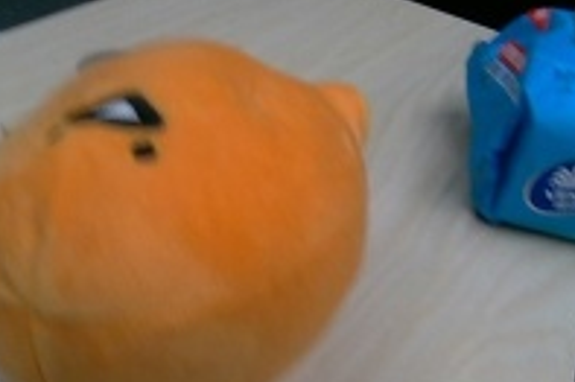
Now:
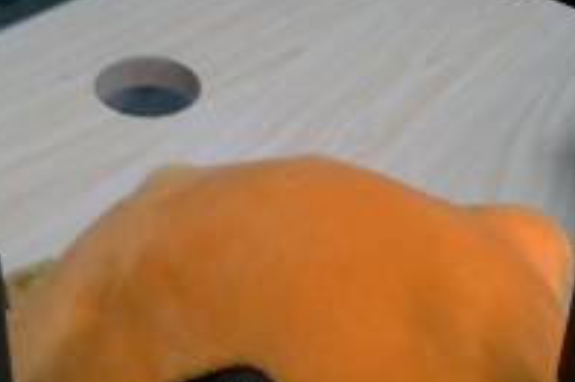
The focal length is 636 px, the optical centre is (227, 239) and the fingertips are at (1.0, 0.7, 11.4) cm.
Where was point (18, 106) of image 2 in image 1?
[15, 75]
